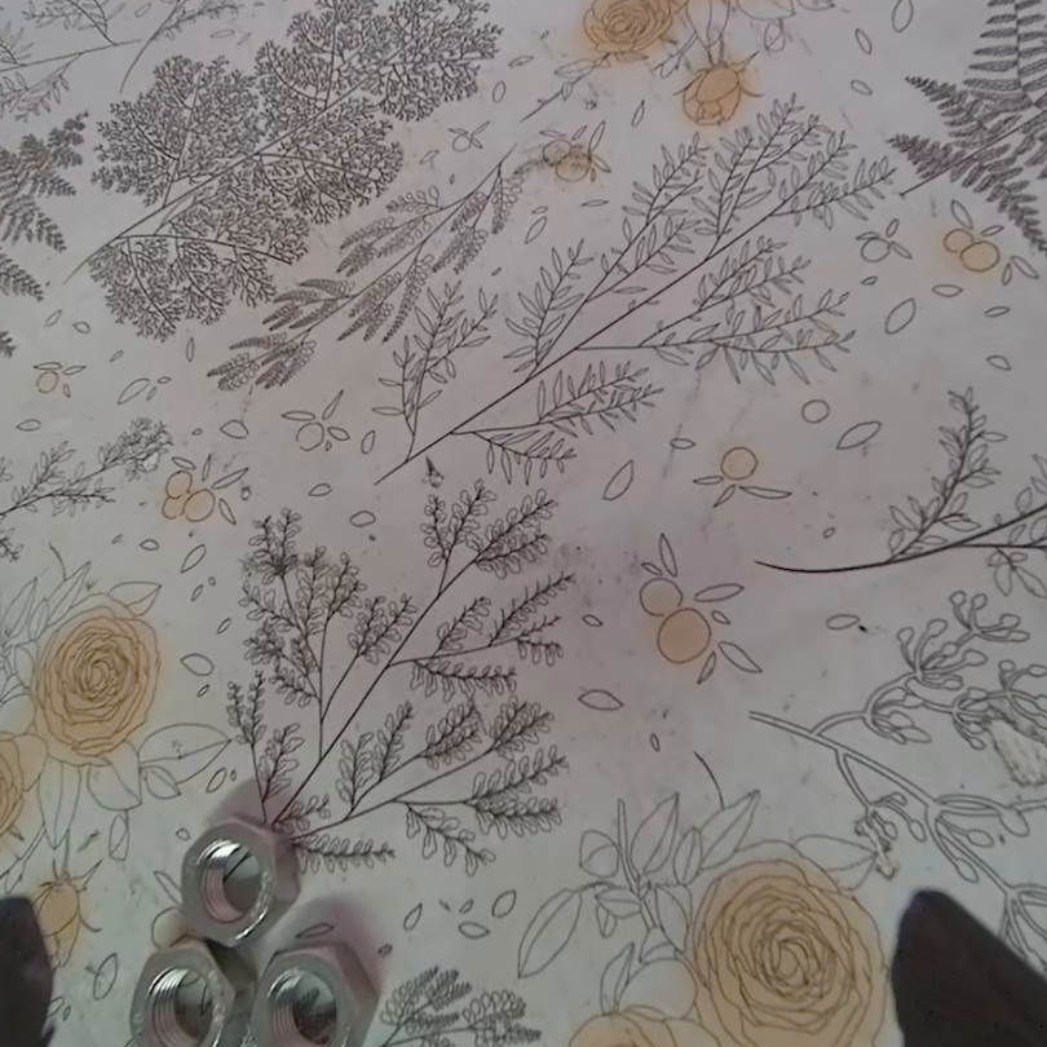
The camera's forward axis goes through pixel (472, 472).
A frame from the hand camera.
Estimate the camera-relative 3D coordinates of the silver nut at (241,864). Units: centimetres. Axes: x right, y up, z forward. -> [-5.5, -9.1, 21.0]
